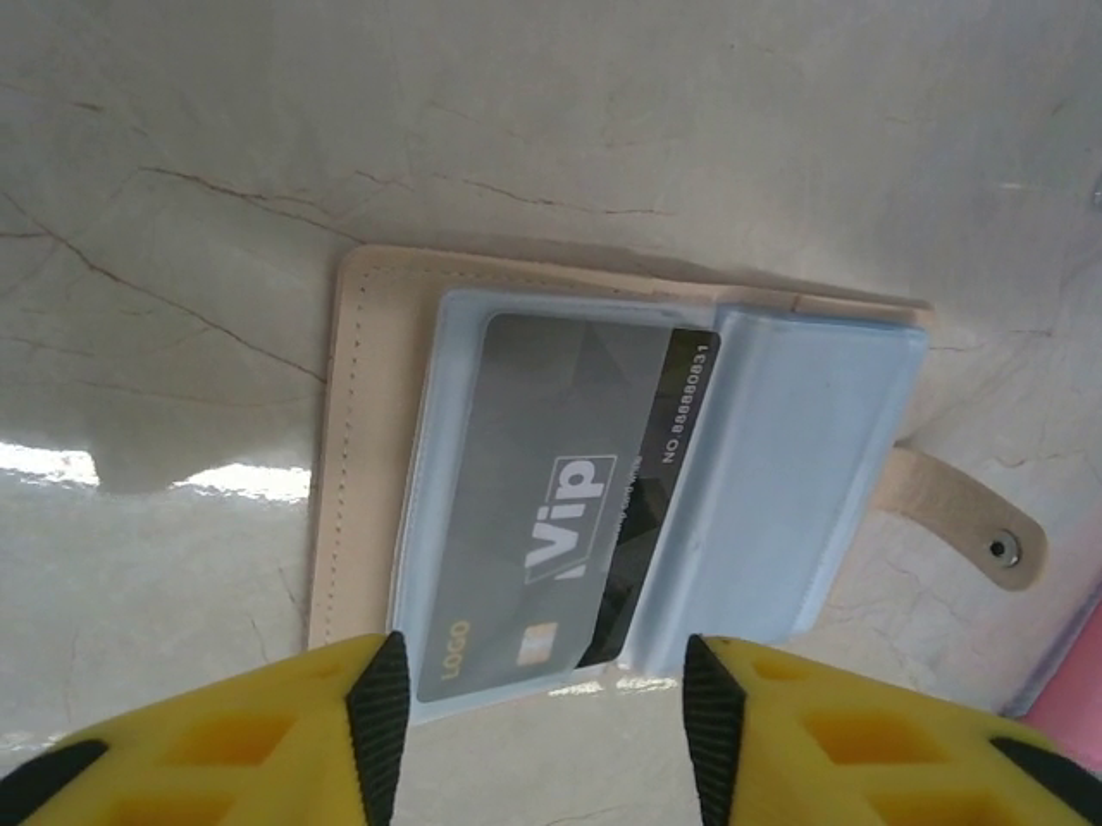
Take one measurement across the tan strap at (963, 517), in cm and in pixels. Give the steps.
True span ≈ 1.9 cm
Edge pixels: (949, 542), (982, 486)
Span in pixels = √((982 − 949)² + (542 − 486)²) = 65 px
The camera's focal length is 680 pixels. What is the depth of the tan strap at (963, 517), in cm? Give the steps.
Distance = focal length × true span ÷ span in pixels = 680 × 1.9 ÷ 65 = 19.9 cm
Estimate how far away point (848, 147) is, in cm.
14.5
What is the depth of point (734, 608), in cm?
17.7
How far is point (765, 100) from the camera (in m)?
0.131
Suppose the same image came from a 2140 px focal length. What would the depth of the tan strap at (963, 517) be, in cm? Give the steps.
Distance = focal length × true span ÷ span in pixels = 2140 × 1.9 ÷ 65 = 62.6 cm
